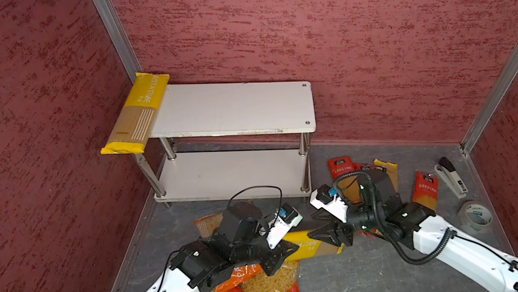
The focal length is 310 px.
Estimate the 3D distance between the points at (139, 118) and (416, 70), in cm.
83.4
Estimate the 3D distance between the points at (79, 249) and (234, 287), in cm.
39.7
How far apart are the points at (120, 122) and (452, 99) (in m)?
1.03
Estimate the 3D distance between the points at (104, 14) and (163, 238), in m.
0.66
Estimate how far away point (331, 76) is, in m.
1.02
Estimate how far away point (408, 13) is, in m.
0.87
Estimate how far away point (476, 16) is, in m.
0.89
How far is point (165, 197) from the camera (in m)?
1.00
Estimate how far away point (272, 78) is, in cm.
103.2
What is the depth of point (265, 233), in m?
0.67
